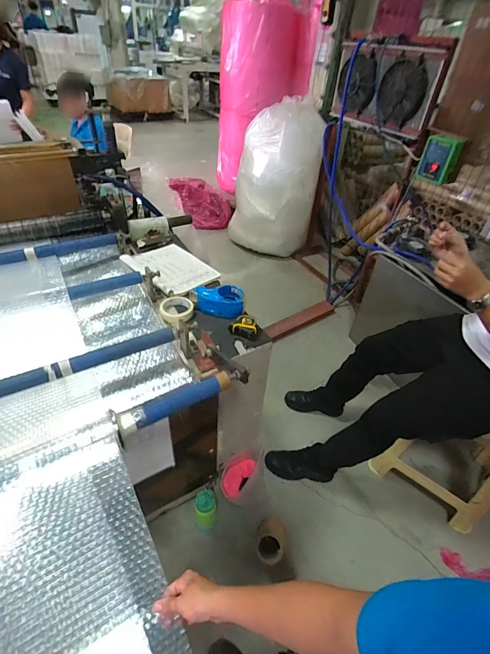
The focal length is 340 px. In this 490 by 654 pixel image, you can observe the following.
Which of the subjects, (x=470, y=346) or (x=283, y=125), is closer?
(x=470, y=346)

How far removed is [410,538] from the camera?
1.273 m

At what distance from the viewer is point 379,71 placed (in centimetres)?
174.7

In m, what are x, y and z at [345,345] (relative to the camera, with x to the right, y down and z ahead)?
(0.613, 0.110, 2.038)

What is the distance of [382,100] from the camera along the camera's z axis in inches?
71.44

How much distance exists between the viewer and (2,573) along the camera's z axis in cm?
47.7

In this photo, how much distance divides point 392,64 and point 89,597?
2.316m

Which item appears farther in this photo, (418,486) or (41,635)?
(418,486)

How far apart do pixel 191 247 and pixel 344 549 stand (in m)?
1.858

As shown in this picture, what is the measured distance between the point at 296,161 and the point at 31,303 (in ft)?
6.591

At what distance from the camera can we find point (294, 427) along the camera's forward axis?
62.38 inches

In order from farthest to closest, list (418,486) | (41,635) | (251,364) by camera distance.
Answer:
(418,486) → (251,364) → (41,635)

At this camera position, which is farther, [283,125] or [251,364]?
[283,125]

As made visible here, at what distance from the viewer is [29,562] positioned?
0.492 metres

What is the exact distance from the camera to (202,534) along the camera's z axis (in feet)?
3.980

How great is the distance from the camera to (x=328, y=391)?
1.591 meters

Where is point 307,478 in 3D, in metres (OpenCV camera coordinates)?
(0.260, 0.628, 1.386)

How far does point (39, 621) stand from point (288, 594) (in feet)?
1.170

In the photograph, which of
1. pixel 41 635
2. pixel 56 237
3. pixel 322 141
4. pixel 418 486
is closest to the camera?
pixel 41 635

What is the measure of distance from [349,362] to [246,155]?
1.824 metres

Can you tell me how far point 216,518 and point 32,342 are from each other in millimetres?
847

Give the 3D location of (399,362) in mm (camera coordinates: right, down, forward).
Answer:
(607, 139, 1315)

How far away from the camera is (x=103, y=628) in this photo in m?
0.499
